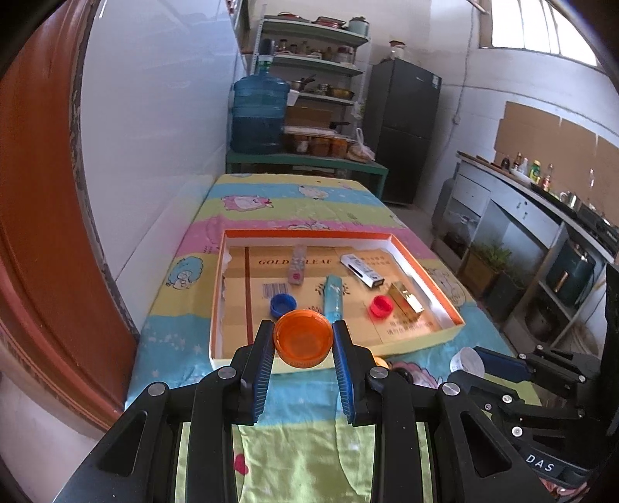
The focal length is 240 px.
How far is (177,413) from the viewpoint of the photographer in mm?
61

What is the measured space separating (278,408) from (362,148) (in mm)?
1217

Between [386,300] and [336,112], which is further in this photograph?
[336,112]

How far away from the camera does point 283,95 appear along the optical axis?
896 mm

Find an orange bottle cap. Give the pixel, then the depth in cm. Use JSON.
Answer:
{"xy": [303, 337], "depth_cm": 12.3}

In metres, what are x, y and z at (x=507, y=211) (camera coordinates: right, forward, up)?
(1.110, 0.937, 0.298)

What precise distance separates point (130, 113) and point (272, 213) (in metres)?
0.367

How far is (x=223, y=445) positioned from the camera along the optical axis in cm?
4.7

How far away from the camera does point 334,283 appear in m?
0.313

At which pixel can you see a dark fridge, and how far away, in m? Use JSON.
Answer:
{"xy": [402, 128], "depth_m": 1.802}

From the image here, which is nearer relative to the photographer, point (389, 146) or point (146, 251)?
point (146, 251)

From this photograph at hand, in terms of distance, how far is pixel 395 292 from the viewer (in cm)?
32.2

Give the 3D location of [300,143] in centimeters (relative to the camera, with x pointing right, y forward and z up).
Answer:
(-2.3, 105.8, 59.3)

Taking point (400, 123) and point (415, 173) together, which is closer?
point (400, 123)

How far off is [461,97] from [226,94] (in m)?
2.173

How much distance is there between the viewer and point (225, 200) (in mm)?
544

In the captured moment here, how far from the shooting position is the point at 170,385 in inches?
7.09

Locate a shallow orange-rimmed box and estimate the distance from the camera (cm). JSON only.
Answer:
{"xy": [354, 303], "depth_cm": 30.7}

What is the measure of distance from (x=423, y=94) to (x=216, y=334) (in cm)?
242.9

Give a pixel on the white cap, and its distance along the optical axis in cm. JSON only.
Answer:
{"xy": [468, 360], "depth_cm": 13.4}

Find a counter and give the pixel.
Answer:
(542, 217)

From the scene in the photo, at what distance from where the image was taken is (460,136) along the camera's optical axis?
166.2 centimetres

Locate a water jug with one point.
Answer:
[258, 112]
